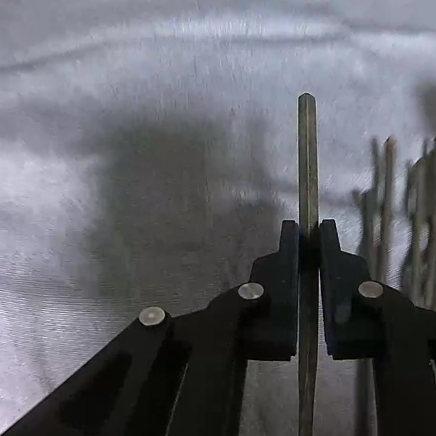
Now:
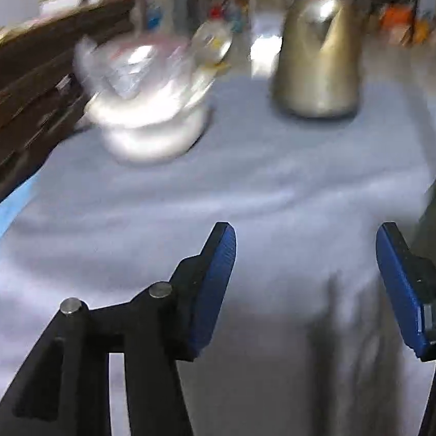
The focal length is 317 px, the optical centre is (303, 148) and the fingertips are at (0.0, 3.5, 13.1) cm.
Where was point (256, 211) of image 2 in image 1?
[284, 40]
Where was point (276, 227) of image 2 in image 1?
[310, 65]
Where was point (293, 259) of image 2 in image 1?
[333, 110]
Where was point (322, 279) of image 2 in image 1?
[366, 142]
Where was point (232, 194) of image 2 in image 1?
[251, 15]
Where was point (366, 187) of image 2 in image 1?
[410, 41]
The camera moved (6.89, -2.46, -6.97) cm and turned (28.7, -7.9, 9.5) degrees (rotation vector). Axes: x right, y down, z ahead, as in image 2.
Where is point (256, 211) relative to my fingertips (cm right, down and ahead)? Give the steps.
Match in image 1: (284, 40)
Lens distortion: small
Corrected for the turn = (284, 40) rotated by (-28.7, 7.9, -9.5) degrees = (325, 204)
Parallax in x = 325 − 256 = 69 px
Pixels from centre = 325 − 303 = 22 px
Depth = (focal length × move right − pixels from centre × move ahead) / parallax = (317 × 6.89 − 22 × (-6.97)) / 69 = (2184.13 − (-153.34)) / 69 = 2337.47 / 69 = 33.9 cm
Right of the camera ≈ -5.1 cm
Down from the camera ≈ 6.9 cm
Offset = (right, down, depth) − fingertips = (-5.1, 6.9, 33.9) − (0.0, 3.5, 13.1) = (-5.1, 3.4, 20.8) cm
Between the fingers? no
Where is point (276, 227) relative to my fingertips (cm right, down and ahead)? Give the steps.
Match in image 1: (310, 65)
Lens distortion: small
Corrected for the turn = (310, 65) rotated by (-28.7, 7.9, -9.5) degrees = (354, 223)
Parallax in x = 354 − 276 = 78 px
Pixels from centre = 354 − 303 = 51 px
Depth = (focal length × move right − pixels from centre × move ahead) / parallax = (317 × 6.89 − 51 × (-6.97)) / 78 = (2184.13 − (-355.47)) / 78 = 2539.6 / 78 = 32.6 cm
Right of the camera ≈ -2.8 cm
Down from the camera ≈ 8.3 cm
Offset = (right, down, depth) − fingertips = (-2.8, 8.3, 32.6) − (0.0, 3.5, 13.1) = (-2.8, 4.8, 19.5) cm
Between the fingers? no
